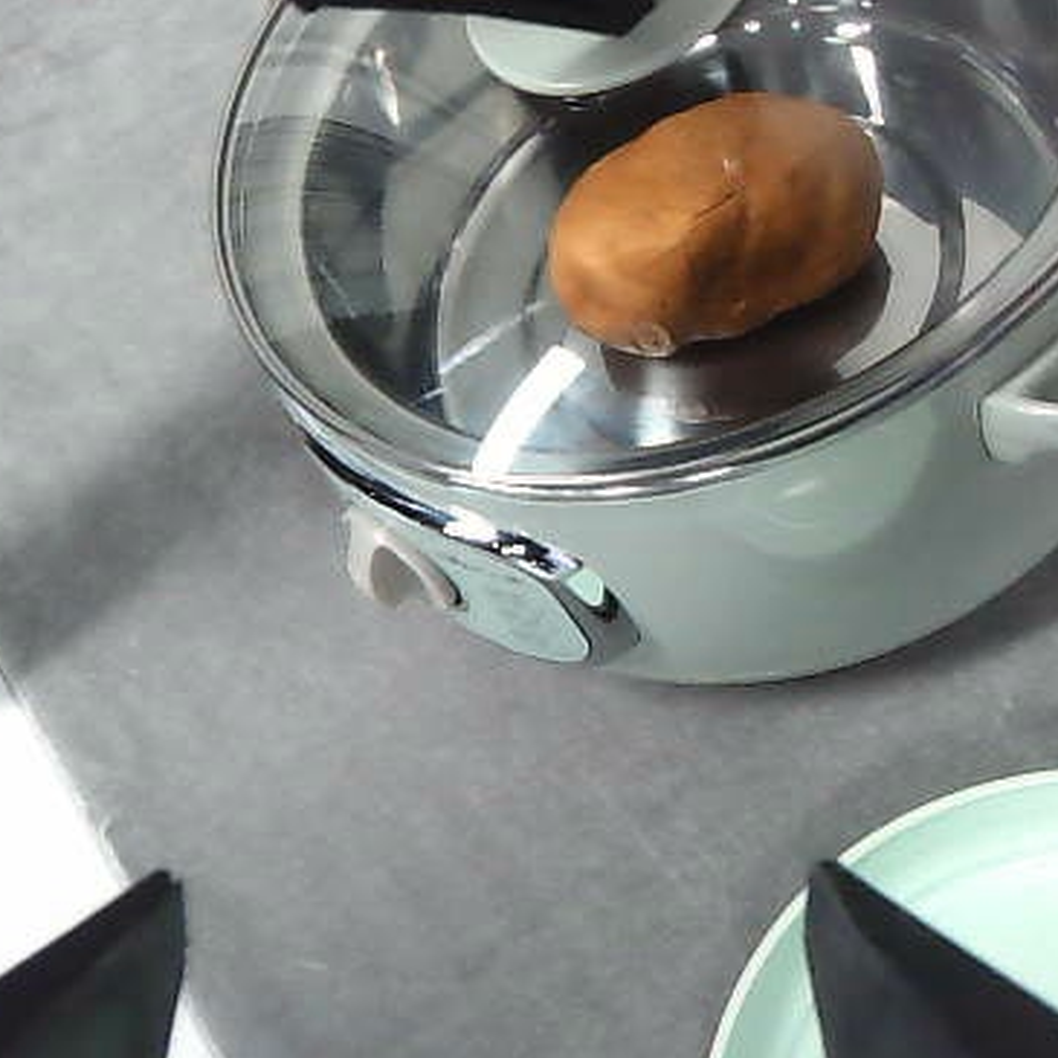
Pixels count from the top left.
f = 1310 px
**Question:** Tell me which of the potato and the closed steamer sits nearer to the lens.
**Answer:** the closed steamer

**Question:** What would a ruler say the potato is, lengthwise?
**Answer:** approximately 94 mm

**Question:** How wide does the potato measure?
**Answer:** approximately 63 mm

